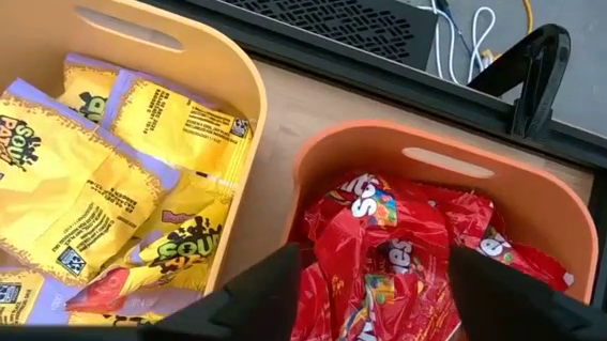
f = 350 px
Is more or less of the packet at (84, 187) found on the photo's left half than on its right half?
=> more
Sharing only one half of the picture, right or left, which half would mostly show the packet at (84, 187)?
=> left
